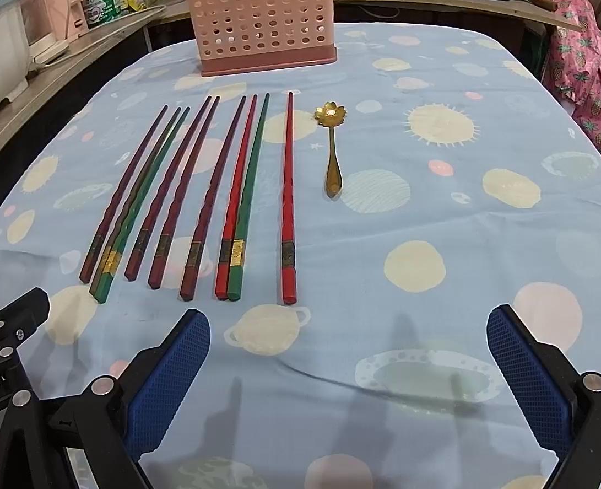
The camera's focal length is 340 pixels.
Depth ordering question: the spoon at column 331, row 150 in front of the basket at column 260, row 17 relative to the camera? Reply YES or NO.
YES
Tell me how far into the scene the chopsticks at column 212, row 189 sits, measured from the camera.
24.9cm
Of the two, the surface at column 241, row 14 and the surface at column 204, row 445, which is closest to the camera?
the surface at column 204, row 445
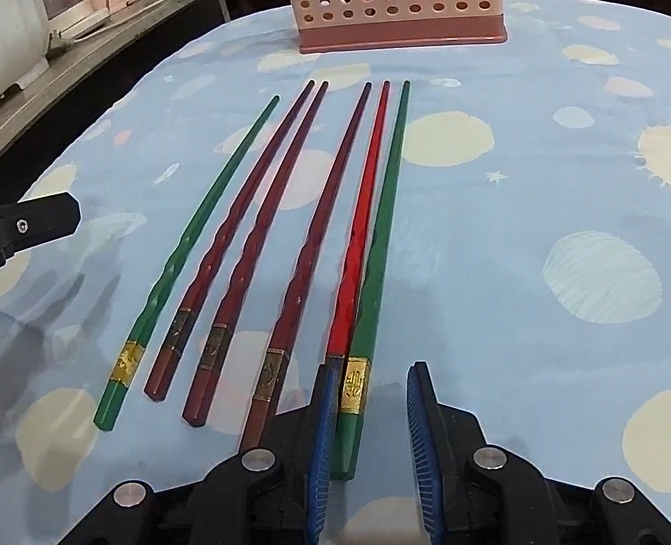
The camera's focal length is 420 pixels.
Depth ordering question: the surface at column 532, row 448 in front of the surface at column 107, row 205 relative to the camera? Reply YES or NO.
YES
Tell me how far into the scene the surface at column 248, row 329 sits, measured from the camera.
16.0cm
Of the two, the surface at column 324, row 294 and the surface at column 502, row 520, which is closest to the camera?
the surface at column 502, row 520
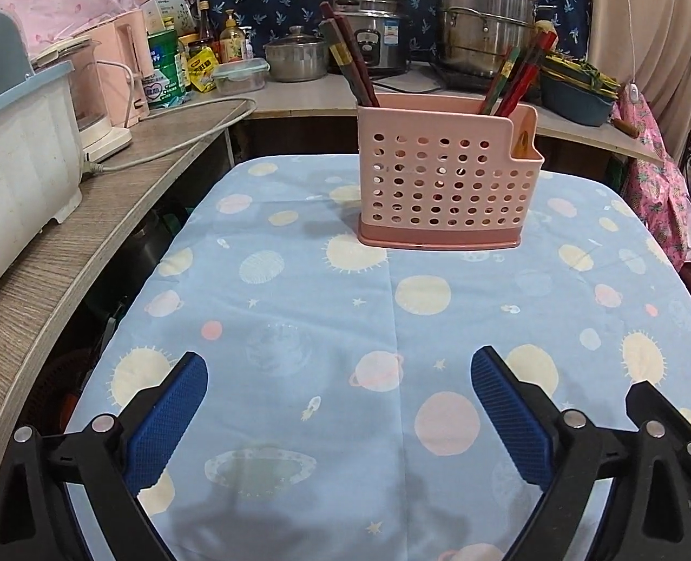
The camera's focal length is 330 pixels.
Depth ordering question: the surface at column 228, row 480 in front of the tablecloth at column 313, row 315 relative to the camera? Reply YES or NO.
YES
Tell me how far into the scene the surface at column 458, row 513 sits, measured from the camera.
16.3cm
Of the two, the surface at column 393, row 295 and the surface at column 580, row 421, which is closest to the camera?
the surface at column 580, row 421
